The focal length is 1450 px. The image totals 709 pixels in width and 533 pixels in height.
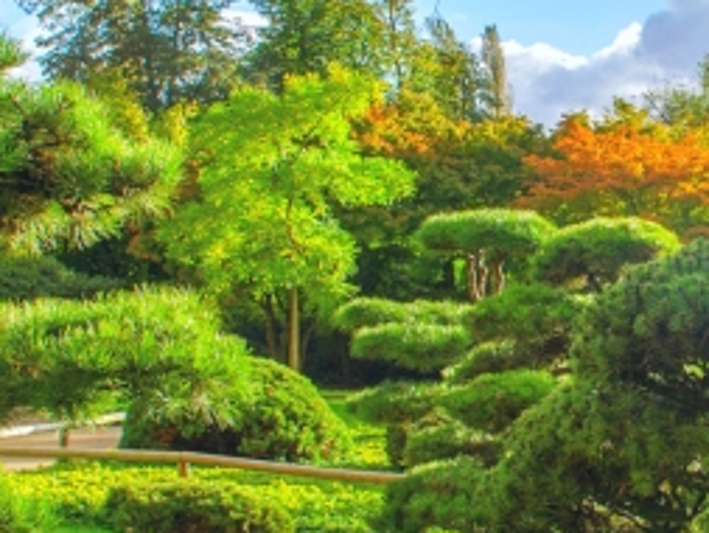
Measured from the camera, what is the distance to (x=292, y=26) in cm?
2570

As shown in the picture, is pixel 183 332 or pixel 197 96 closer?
pixel 183 332

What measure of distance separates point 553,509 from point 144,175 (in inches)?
48.1

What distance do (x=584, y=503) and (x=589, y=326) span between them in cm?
48

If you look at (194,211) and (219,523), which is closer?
(219,523)

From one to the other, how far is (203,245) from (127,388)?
476 inches

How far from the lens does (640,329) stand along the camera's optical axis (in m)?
3.11

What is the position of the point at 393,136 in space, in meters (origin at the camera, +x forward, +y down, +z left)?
(20.98, -1.85, -0.59)

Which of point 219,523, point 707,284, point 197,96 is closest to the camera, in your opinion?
point 707,284

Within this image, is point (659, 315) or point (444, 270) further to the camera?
point (444, 270)

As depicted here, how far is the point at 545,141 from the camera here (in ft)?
69.9

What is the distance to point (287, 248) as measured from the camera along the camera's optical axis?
15.0m

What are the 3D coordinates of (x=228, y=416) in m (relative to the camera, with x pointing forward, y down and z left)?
(3.40, 0.34, 0.27)

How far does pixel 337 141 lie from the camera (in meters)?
15.0

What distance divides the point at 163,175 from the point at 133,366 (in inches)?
16.8

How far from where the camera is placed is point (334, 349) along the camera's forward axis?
20823mm

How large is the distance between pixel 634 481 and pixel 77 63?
24070 millimetres

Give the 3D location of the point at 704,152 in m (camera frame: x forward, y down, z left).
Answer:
(14.75, -1.18, -3.61)

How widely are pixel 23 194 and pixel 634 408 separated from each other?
138 centimetres

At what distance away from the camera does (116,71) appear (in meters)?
24.7

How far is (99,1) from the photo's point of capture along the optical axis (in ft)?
88.3

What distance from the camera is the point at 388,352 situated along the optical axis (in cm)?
931

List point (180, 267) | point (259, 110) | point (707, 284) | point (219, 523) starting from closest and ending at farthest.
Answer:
point (707, 284)
point (219, 523)
point (259, 110)
point (180, 267)
